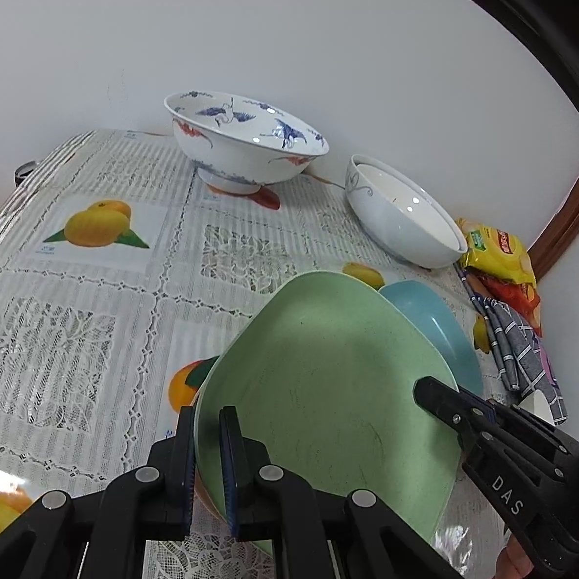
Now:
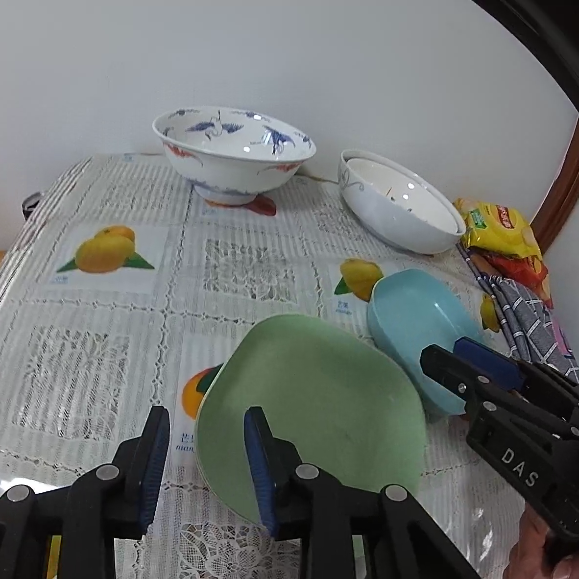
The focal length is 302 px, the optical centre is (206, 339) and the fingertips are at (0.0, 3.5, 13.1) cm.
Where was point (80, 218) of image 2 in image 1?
[74, 188]
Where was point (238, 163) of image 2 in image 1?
[250, 148]
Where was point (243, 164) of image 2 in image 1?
[254, 150]
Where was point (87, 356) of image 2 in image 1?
[67, 335]
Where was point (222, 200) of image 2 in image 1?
[225, 187]
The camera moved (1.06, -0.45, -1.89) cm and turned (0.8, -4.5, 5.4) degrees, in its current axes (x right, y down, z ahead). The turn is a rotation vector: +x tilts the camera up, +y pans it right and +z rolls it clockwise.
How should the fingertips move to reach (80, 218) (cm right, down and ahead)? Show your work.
Match in image 1: (74, 188)
Lens distortion: too large to triangulate
Estimated depth ≈ 28.2 cm
Right of the camera ≈ -13.4 cm
Down from the camera ≈ -12.9 cm
From the fingertips = (right, down, depth) − fingertips = (-13.4, -12.9, 28.2) − (0.0, 3.5, 13.1) = (-13.4, -16.4, 15.1) cm
Between the fingers? no
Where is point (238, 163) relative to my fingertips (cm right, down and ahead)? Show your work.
Match in image 1: (250, 148)
Lens distortion: significant, but it mostly cancels in the depth
Without the rotation = (250, 148) rotated by (-0.8, 4.5, -5.4) degrees = (256, 147)
Disparity in x = 256 − 238 = 18 px
Pixels from centre = 256 − 206 = 50 px
Depth = (focal length × move right − pixels from centre × move ahead) ÷ disparity = (302 × 1.06 − 50 × (-1.89)) ÷ 18 = (320.12 − (-94.5)) ÷ 18 = 414.62 ÷ 18 = 23.0 cm
Right of the camera ≈ 2.8 cm
Down from the camera ≈ -15.4 cm
From the fingertips = (right, down, depth) − fingertips = (2.8, -15.4, 23.0) − (0.0, 3.5, 13.1) = (2.8, -18.9, 9.9) cm
Between the fingers? no
